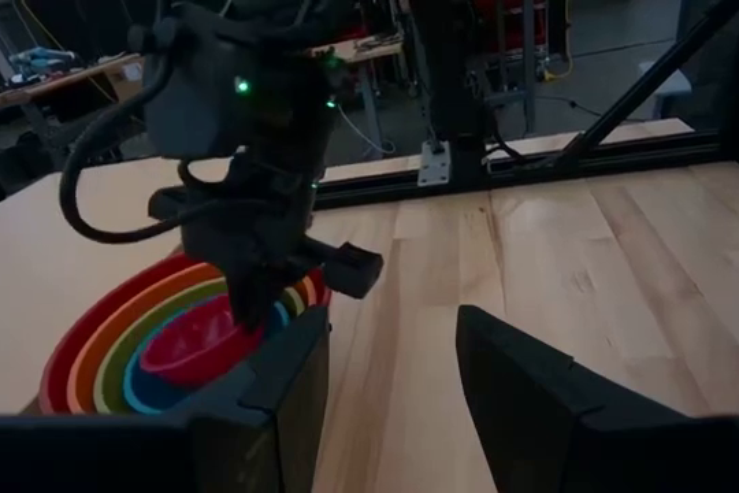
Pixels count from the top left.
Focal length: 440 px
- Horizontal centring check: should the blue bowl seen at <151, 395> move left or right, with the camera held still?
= right
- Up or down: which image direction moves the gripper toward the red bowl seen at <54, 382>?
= down
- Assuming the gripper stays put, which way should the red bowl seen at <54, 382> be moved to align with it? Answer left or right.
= right
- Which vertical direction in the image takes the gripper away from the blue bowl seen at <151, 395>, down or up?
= up
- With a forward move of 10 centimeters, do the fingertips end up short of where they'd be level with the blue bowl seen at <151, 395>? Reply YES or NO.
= YES.
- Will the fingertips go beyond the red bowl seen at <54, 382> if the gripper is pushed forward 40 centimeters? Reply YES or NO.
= YES.
